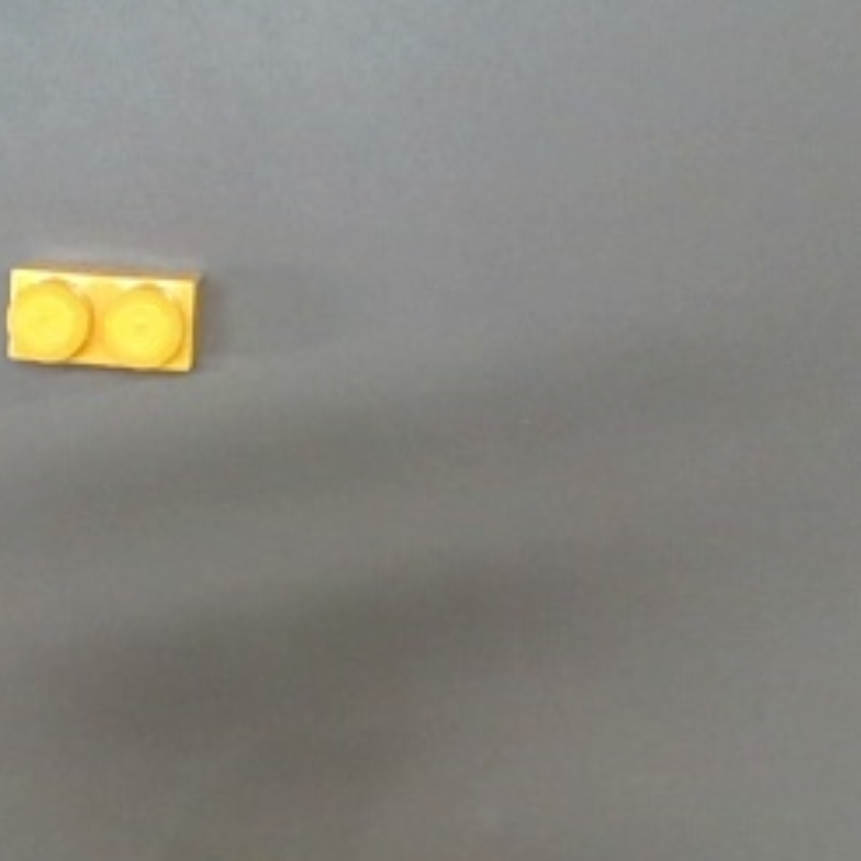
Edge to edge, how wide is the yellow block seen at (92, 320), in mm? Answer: 31 mm.
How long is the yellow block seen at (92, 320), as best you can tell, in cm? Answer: 6.2 cm.
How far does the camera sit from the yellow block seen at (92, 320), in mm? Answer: 461 mm.
